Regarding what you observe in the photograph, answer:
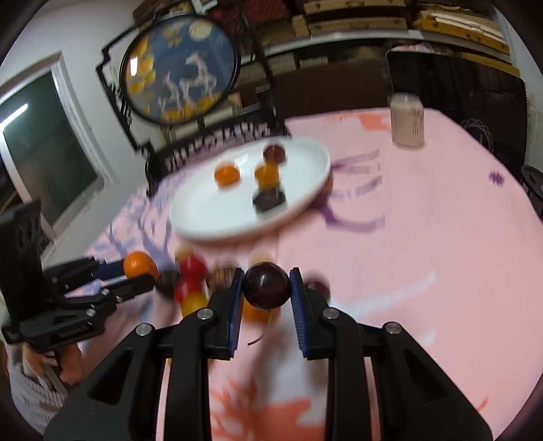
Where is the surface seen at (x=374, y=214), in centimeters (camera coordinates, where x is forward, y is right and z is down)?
(21.6, 12.0, -0.8)

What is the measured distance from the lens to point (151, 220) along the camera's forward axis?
379 millimetres

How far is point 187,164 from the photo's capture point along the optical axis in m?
0.52

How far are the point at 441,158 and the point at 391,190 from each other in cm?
14.0

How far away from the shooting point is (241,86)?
3.437 ft

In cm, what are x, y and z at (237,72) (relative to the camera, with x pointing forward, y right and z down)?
(39.1, -7.2, -34.8)

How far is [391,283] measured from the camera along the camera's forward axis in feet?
0.50

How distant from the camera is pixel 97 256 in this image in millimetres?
363

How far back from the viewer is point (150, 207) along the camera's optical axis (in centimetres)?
43.2

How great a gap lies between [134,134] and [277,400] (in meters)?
1.58

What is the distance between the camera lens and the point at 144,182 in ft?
4.21

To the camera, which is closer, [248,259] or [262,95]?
[248,259]

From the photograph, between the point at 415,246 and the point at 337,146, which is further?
the point at 337,146

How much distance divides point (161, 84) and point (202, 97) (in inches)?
4.52

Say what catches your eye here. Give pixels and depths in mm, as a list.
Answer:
- dark plum (267, 285): 107 mm

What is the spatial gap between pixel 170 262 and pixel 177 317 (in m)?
0.09

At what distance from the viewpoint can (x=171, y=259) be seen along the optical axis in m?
0.27

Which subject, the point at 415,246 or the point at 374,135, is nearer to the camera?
the point at 415,246
